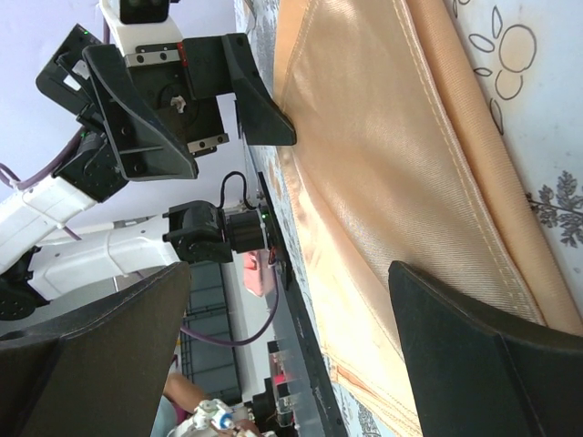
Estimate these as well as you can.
I'd like the distance from the camera to the surface at (223, 224). A rough figure will do. -> 532 mm
Now determine: the surface at (176, 188) or the surface at (180, 367), which is farther from the camera? -> the surface at (180, 367)
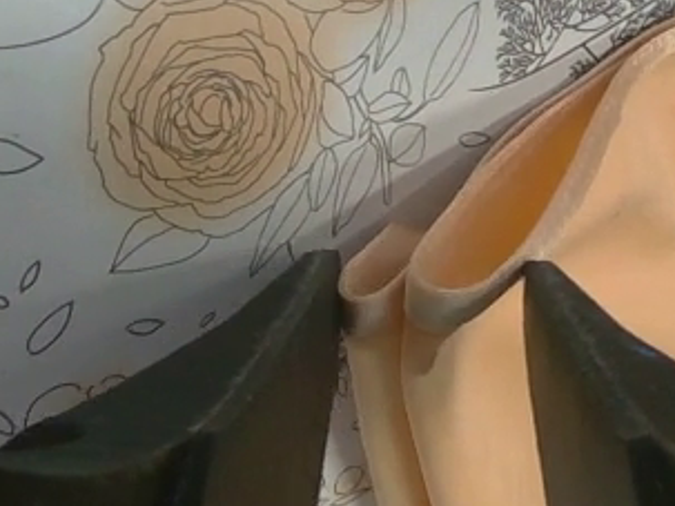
I'd like the distance from the camera to the surface at (555, 137). A rough figure will do. -> 175 mm
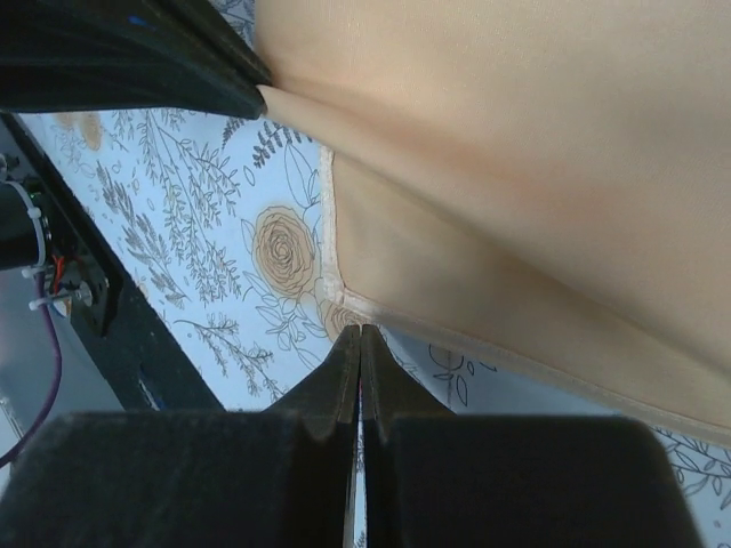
I'd like the distance from the camera to the surface at (136, 41). A rough figure will do. -> 110 mm
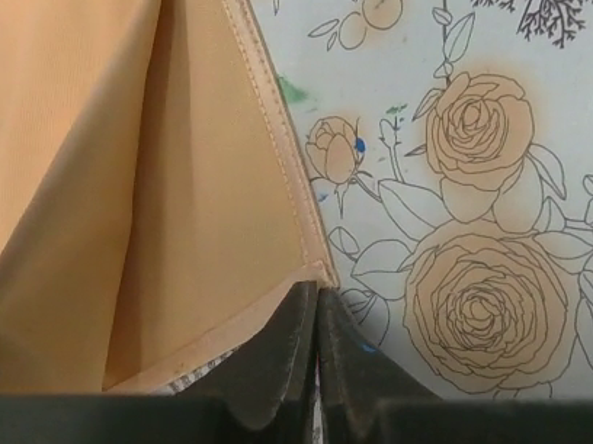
I'd like the distance from the camera to the surface at (172, 57). A rough figure will do. -> 192 mm
